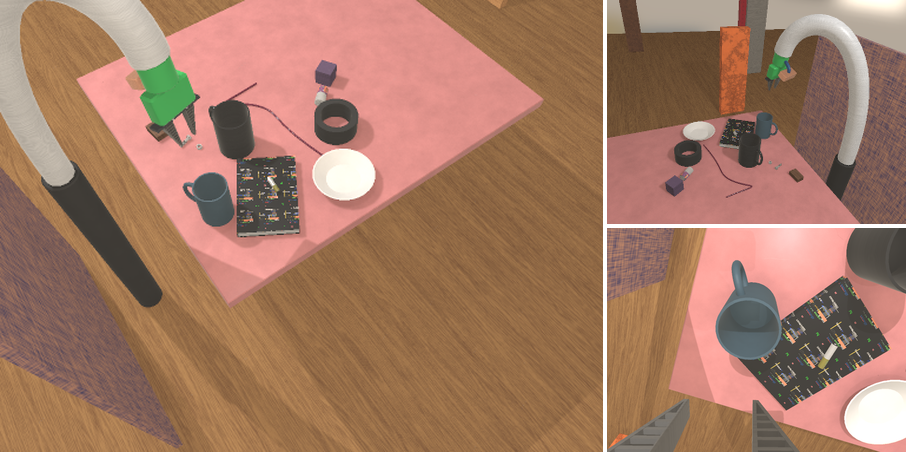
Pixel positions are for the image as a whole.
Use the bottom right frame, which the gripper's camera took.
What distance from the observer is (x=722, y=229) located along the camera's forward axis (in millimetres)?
309

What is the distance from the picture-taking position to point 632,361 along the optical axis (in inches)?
48.87

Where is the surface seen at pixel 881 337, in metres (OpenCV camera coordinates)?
(0.192, -0.004, 0.345)

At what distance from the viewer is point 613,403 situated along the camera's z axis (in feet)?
4.468

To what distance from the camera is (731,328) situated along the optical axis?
1.050 feet

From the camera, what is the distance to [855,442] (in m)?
0.457

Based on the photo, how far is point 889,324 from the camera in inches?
14.02

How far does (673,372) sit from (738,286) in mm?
232

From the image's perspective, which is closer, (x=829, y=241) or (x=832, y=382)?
(x=829, y=241)

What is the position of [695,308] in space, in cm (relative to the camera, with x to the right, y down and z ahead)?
(-9.6, -4.9, 35.5)

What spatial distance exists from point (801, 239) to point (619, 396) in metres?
1.432

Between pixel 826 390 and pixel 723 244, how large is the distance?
0.298 m

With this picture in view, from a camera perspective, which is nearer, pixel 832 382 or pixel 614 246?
pixel 832 382

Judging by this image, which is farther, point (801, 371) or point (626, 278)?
point (626, 278)

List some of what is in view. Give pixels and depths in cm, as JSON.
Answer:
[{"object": "battery", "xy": [827, 355], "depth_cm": 34.8}, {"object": "book", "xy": [813, 341], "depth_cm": 35.0}, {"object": "plate", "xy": [880, 413], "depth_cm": 42.1}, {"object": "mug", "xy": [748, 318], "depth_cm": 35.5}]

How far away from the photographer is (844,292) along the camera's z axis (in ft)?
1.048

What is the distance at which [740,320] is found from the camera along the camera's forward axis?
1.167ft

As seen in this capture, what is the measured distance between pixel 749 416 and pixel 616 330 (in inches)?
34.66
